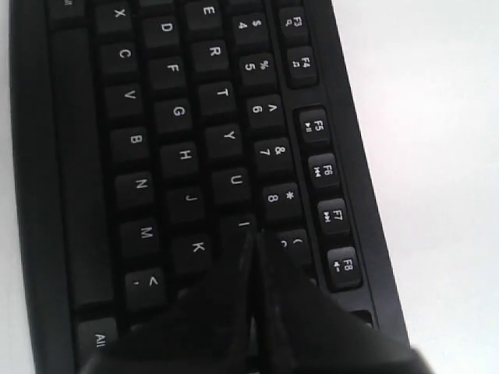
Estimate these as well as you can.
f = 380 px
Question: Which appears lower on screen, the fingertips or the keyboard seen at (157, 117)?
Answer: The fingertips

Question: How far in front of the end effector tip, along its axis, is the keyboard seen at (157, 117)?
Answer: 54mm

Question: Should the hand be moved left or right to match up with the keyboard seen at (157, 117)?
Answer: Left

